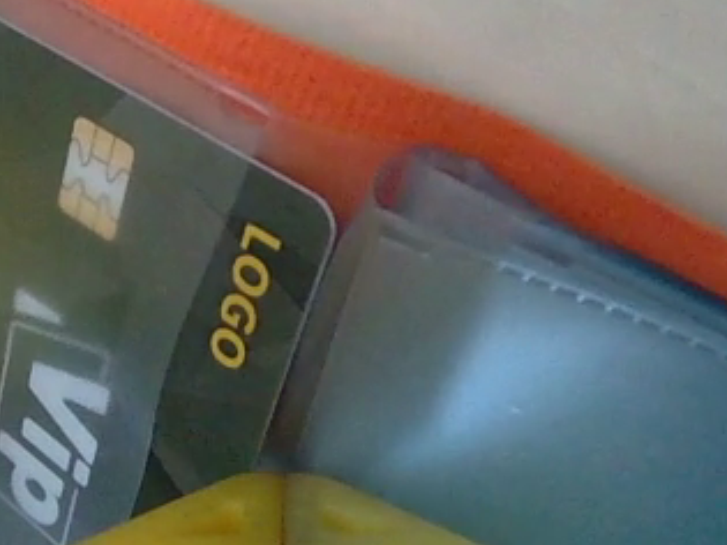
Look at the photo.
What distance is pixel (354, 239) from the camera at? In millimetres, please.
88mm.
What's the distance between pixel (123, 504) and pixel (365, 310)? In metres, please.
0.046m.
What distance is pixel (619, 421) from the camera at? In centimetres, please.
8.4cm.
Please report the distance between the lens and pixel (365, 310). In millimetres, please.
90mm.
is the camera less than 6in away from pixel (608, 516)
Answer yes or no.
Yes.
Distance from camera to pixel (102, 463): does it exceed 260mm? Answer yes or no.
No.
